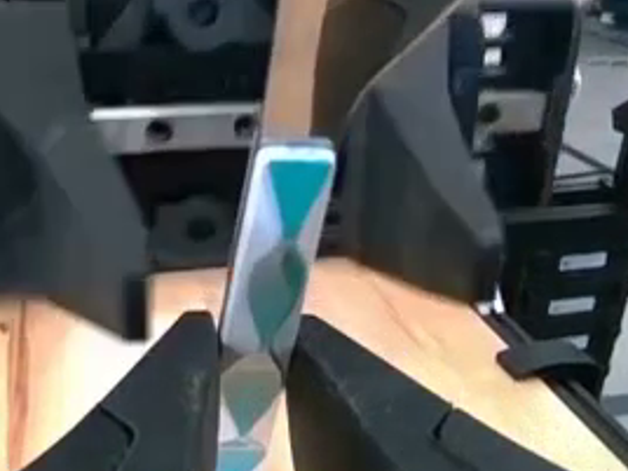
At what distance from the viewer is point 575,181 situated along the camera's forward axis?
2.556ft

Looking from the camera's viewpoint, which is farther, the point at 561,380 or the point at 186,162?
the point at 561,380

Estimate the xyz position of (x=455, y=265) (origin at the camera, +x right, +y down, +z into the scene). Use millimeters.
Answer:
(21, 5, 119)

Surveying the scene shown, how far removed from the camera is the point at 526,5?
0.620 feet

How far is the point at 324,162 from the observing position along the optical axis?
0.09m

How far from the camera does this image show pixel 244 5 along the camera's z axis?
165 mm

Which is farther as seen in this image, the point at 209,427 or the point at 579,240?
the point at 579,240

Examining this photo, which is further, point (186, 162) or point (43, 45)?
point (186, 162)

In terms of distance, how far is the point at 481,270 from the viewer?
0.391ft

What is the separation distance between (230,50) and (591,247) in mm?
608

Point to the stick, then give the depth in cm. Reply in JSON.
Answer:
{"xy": [268, 301], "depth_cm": 9.7}

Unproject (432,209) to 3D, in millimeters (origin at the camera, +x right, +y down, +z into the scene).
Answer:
(18, -4, 124)

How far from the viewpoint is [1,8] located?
14.0 cm

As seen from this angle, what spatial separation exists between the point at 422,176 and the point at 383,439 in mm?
65

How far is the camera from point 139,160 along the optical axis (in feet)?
0.57

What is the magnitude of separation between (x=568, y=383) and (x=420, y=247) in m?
0.42

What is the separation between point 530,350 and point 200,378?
475 millimetres

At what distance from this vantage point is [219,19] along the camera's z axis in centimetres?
16.5
